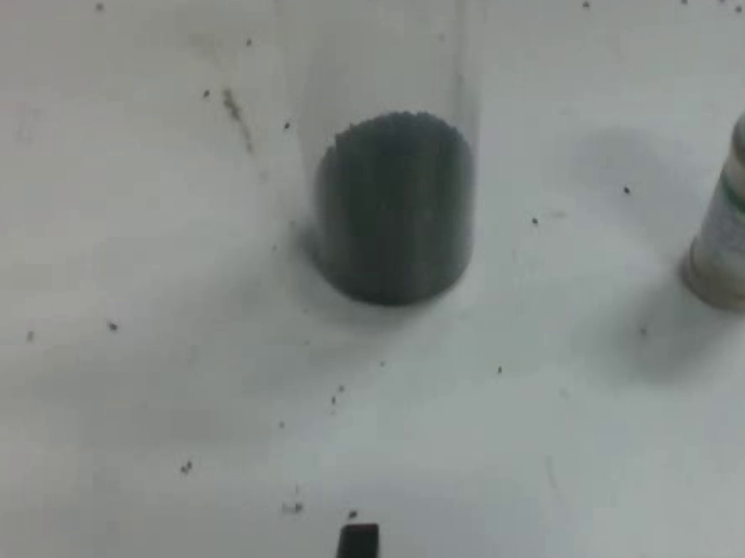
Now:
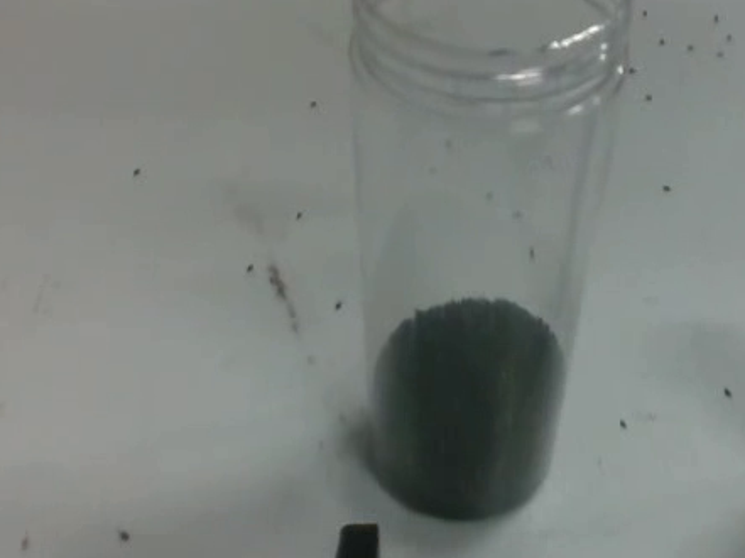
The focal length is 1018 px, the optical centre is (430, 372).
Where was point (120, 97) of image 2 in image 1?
out of view
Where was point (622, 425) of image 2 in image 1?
[534, 222]
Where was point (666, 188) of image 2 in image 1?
[585, 5]
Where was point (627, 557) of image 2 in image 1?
[533, 330]
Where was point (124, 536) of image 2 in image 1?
[113, 327]
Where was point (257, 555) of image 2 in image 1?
[226, 340]
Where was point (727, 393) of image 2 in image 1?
[626, 190]
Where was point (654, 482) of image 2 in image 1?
[559, 269]
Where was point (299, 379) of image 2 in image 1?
[255, 193]
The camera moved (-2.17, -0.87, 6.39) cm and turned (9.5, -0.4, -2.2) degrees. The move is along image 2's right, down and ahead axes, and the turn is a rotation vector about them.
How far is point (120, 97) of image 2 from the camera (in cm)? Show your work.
In image 1: out of view, so can't triangulate
Depth ≈ 48.4 cm
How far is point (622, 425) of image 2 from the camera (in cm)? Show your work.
In image 1: (534, 222)
Lens distortion: small
Without the rotation = (534, 222) rotated by (-9.5, 0.4, 2.2) degrees = (543, 396)
Shift in x = 543 - 622 = -79 px
Pixels from centre = 543 - 430 = 113 px
Depth = (focal length * move right - pixels from centre * move ahead) / shift = (1018 * (-2.17) - 113 * 6.39) / (-79) = (-2209.06 - 722.07) / (-79) = -2931.13 / (-79) = 37.1 cm
